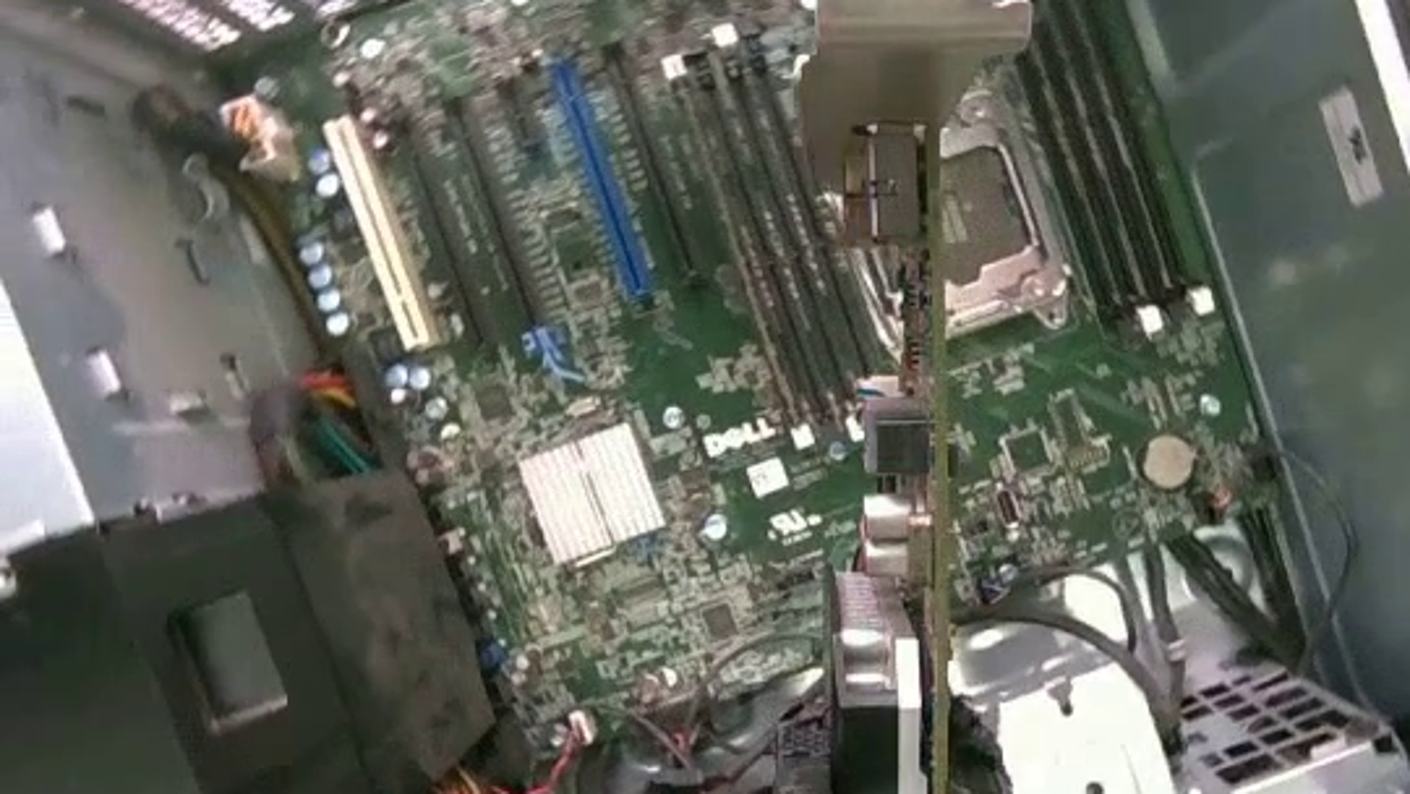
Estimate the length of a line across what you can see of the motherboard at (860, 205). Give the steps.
True size ≈ 31.2 cm
Endpoints: (357, 379), (1155, 104)
Size in pixels = √((1155 - 357)² + (379 - 104)²) = 844 px
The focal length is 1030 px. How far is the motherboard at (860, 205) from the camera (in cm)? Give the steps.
Distance from the camera = focal length · true size / size in pixels = 1030 · 31.2 / 844 = 38.1 cm
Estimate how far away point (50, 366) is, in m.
0.245
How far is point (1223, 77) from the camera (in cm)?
33.8
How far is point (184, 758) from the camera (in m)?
0.242
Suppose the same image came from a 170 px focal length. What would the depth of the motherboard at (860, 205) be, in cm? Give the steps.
Distance from the camera = focal length · true size / size in pixels = 170 · 31.2 / 844 = 6.3 cm
